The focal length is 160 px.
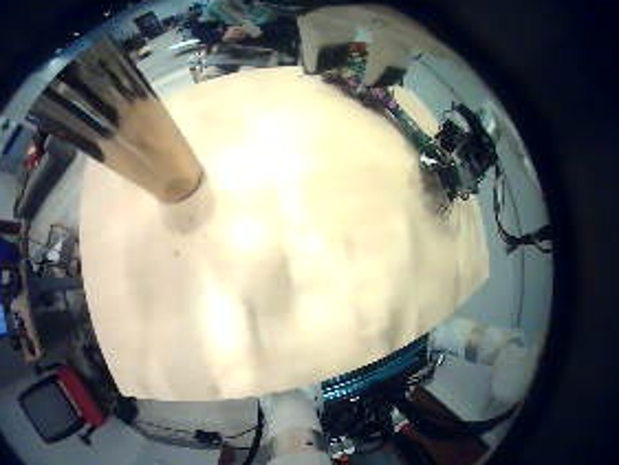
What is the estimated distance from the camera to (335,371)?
0.25 meters

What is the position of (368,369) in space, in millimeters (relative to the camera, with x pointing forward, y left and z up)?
(327, -177, -316)

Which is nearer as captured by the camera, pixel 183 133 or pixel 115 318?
pixel 115 318

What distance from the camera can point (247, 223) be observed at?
25.9 centimetres

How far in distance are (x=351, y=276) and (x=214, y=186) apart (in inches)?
11.22

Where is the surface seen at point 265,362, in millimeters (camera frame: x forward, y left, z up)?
(215, 60, -217)

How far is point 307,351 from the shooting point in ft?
0.79

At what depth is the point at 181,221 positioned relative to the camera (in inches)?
9.00

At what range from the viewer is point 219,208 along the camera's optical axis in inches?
9.91

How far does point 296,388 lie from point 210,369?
173mm

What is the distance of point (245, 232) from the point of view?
0.836 ft

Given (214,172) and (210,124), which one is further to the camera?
(210,124)

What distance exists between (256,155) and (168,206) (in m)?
0.19

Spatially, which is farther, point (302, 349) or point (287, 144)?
point (287, 144)

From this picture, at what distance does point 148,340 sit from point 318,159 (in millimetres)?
479

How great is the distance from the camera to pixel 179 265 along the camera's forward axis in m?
0.21

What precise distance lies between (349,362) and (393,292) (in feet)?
0.51

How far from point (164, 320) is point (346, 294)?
12.99 inches

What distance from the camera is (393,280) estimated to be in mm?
310

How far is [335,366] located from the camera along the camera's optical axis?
24.7 cm

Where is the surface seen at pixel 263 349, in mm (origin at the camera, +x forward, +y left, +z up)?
(220, 65, -191)
